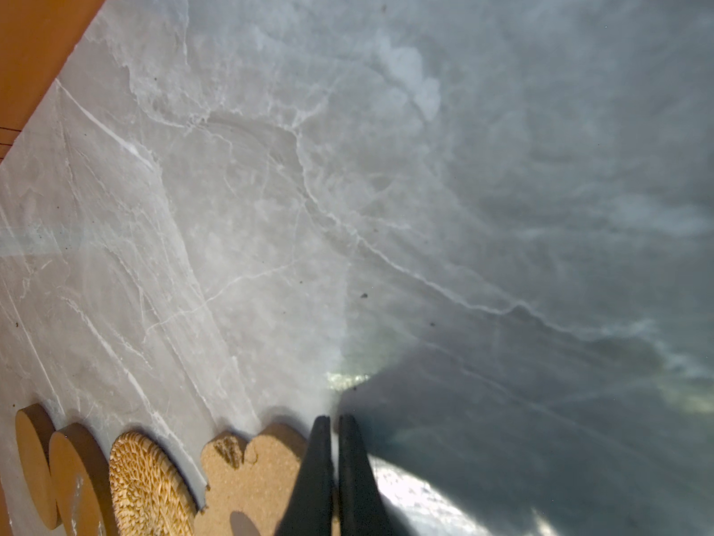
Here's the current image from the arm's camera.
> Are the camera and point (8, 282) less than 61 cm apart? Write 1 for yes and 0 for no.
1
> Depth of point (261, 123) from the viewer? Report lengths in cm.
9.9
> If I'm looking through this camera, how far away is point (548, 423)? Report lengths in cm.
7.1
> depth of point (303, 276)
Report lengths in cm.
9.9
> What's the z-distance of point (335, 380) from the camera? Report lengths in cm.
9.9
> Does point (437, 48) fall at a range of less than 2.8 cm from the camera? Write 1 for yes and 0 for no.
0
